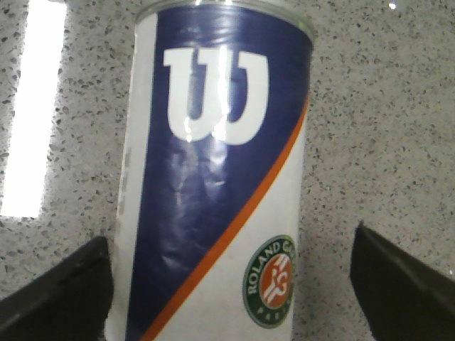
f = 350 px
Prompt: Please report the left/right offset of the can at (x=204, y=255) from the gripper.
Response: Left: 0.8 centimeters

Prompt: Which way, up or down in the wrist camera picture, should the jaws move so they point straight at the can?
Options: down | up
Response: up

